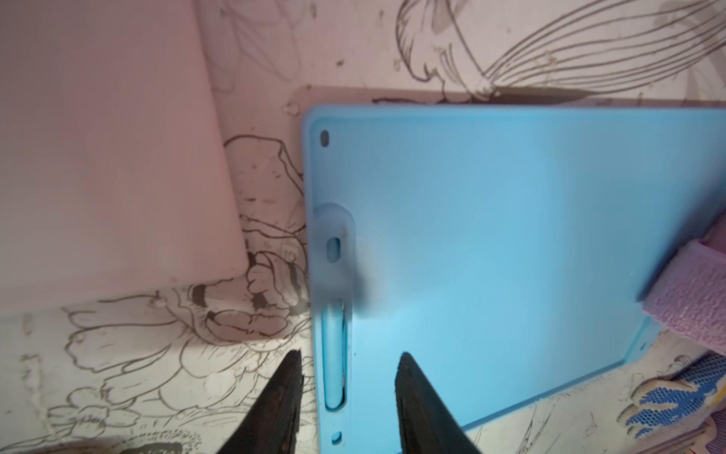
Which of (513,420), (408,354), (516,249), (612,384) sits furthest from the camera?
(612,384)

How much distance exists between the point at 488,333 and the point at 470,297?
3.1cm

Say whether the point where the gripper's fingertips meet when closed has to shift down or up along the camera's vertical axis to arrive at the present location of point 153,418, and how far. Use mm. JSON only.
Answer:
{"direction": "down", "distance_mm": 22}

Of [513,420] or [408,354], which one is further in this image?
[513,420]

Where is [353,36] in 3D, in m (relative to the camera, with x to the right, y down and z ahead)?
(0.001, -0.049, 0.072)

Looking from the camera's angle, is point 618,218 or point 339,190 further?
point 618,218

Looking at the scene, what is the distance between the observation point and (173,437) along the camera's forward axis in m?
0.106

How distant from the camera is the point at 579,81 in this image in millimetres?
100

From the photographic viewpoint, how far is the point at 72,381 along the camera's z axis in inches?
3.33

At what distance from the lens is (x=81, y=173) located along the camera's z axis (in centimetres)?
6.5

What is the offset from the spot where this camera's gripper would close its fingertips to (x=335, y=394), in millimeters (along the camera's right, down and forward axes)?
(-8, 27, 27)

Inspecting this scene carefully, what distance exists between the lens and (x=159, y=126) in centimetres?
6.6

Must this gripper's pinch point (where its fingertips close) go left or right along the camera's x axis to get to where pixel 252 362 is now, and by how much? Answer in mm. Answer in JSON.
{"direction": "left", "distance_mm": 40}

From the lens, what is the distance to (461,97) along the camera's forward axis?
0.290 ft

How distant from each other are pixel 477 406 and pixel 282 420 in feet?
0.515

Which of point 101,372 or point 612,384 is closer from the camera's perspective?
point 101,372

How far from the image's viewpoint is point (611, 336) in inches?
7.39

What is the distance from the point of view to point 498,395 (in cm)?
16.9

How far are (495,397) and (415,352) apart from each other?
0.285ft

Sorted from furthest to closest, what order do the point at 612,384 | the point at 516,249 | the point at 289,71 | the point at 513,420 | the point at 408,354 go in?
the point at 612,384, the point at 513,420, the point at 516,249, the point at 408,354, the point at 289,71

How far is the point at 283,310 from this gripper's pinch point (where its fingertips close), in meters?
0.032

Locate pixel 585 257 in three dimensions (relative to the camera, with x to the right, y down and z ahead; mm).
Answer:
(131, 19, 141)

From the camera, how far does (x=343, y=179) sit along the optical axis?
86 millimetres

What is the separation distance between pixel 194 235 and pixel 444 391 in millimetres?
152

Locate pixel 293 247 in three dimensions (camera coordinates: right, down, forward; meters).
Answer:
(-0.020, 0.008, 0.090)

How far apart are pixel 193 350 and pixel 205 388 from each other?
0.020 metres

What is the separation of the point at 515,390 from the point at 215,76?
0.760 feet
